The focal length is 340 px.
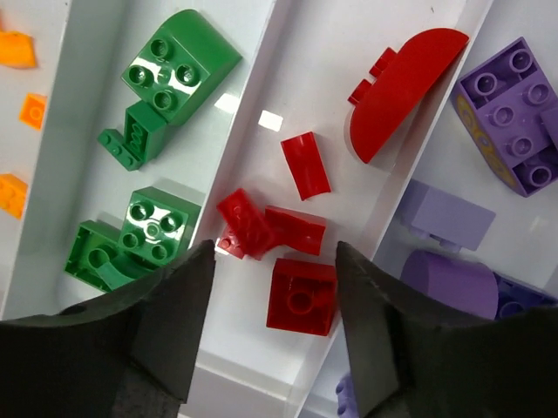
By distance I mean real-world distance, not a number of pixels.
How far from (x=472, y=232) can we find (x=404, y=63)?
0.078 meters

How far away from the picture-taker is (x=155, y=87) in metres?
0.160

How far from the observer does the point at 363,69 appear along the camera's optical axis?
0.554ft

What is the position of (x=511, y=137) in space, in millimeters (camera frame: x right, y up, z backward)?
(101, 31, -152)

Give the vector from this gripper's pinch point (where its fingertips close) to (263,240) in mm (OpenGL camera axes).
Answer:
(-5, 2, -18)

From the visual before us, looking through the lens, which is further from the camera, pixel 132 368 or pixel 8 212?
pixel 8 212

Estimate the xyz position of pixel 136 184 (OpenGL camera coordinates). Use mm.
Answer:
(-83, 13, -190)

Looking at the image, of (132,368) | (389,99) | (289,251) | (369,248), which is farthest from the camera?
(289,251)

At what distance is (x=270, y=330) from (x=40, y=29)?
0.681ft

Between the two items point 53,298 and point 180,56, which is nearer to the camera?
point 180,56

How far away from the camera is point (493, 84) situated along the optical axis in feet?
0.476

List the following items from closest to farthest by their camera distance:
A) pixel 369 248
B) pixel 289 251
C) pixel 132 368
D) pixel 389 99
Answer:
pixel 132 368 → pixel 389 99 → pixel 369 248 → pixel 289 251

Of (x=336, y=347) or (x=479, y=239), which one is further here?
(x=336, y=347)

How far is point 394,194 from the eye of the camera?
6.14 inches

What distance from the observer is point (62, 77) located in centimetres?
15.2

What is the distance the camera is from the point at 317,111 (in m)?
0.174

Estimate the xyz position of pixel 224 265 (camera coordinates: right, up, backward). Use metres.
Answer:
(-0.035, -0.033, -0.195)

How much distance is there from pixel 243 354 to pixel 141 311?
145 millimetres

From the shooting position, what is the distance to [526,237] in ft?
0.585

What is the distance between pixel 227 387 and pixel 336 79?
7.29 inches

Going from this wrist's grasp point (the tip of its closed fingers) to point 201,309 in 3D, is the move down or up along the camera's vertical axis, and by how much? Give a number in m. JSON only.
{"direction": "down", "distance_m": 0.020}

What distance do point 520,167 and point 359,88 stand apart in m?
0.084

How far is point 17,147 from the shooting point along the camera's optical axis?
0.635 feet

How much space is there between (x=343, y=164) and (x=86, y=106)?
0.136 meters

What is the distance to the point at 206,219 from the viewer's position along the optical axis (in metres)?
0.167

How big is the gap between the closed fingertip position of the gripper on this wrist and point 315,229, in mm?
31

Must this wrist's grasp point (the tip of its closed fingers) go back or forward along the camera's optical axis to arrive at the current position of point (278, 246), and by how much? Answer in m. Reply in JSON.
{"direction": "forward", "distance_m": 0.040}
